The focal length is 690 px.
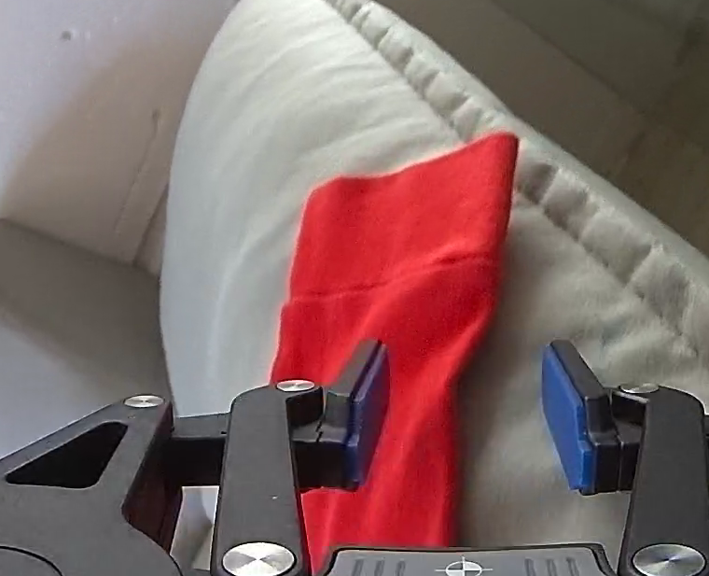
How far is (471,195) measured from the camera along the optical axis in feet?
0.607

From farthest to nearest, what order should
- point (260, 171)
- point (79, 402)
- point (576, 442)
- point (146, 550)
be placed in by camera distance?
point (79, 402)
point (260, 171)
point (576, 442)
point (146, 550)

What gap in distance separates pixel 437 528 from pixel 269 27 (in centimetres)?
28.3

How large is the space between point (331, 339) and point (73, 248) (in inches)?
17.25

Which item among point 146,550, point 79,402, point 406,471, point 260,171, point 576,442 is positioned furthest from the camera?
point 79,402

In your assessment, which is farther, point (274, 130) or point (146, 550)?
point (274, 130)

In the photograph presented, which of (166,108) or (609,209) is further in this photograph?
(166,108)

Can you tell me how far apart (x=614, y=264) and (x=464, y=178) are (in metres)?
0.049

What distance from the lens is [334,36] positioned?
0.304 meters

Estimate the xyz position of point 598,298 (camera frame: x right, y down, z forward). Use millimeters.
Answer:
(59, 3, 163)

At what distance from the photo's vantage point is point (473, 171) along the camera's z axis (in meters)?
0.189

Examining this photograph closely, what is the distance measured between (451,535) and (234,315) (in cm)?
15.0

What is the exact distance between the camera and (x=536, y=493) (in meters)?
0.148

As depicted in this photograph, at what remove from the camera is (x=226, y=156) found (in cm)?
32.9

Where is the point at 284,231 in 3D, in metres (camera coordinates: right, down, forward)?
(-0.026, -0.021, 0.257)

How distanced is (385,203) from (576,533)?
11.4 centimetres

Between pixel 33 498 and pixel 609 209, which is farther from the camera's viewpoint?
pixel 609 209

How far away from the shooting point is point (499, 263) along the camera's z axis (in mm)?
172

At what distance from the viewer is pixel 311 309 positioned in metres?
0.215

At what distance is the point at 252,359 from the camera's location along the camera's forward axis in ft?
0.842

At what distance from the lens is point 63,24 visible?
0.486 metres

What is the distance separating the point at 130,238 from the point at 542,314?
49.8cm

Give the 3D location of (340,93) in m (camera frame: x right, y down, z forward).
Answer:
(-0.007, -0.076, 0.269)
